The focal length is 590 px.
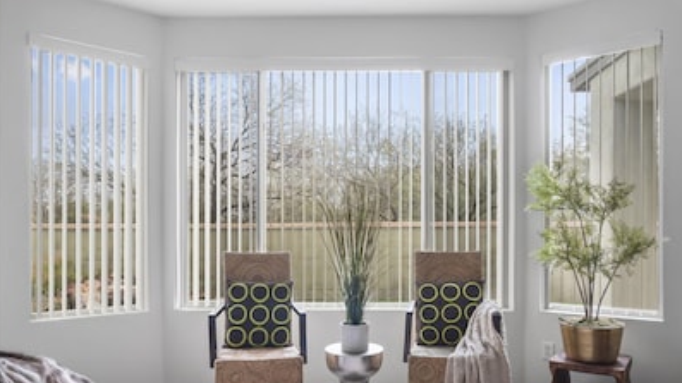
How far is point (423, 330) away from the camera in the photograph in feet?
12.9

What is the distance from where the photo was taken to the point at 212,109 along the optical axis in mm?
4565

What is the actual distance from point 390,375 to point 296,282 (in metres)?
1.00

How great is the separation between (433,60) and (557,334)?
221cm

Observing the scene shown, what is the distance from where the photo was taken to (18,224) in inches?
152

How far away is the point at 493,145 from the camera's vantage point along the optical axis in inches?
178

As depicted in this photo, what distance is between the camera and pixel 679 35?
385 cm

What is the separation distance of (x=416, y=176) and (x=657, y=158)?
1.63m

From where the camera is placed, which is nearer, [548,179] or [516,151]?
[548,179]

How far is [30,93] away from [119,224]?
3.44 ft

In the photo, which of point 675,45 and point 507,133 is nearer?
point 675,45

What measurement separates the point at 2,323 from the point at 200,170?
5.50ft

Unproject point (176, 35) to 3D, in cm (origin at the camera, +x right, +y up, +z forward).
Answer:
(-125, 117, 455)

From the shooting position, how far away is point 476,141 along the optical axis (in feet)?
14.9

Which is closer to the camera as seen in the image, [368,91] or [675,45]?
[675,45]

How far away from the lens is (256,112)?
4561mm

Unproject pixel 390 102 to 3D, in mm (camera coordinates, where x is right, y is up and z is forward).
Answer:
(380, 676, 4570)

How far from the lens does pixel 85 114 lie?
4.22 metres

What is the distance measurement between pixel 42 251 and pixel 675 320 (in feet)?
13.7

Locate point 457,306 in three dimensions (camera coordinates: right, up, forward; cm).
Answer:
(79, -78, 396)

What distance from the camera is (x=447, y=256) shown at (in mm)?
4093
